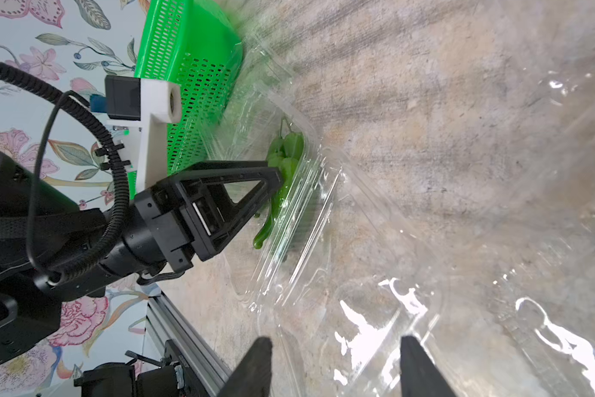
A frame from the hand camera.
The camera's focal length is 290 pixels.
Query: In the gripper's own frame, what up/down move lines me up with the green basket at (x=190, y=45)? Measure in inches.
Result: up: 3.2
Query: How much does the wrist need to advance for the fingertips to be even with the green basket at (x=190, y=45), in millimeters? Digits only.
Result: 357
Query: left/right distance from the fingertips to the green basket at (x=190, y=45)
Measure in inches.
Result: left: 7.6
